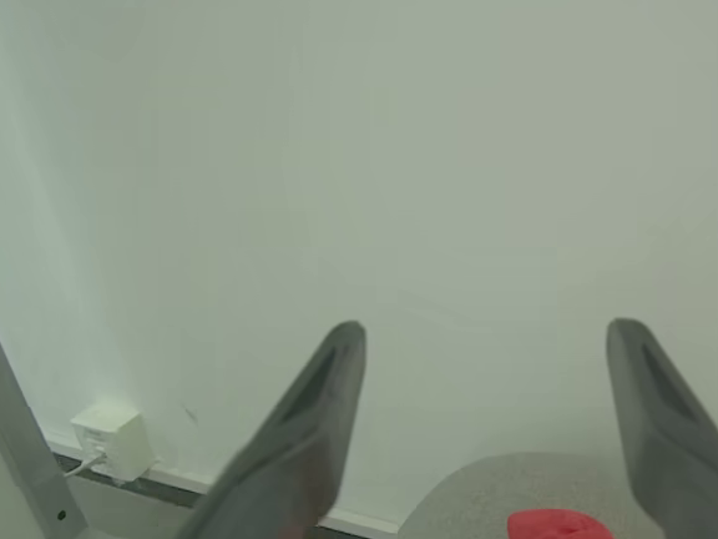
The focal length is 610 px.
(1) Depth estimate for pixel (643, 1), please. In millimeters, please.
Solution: Its depth is about 415mm.
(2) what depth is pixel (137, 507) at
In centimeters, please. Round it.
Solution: 92cm, roughly.
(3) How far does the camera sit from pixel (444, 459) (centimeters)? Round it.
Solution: I'd say 64cm.
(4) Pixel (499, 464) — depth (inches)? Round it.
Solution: Maybe 17in.
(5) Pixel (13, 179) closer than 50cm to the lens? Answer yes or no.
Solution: no
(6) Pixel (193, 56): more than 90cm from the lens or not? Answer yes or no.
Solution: no
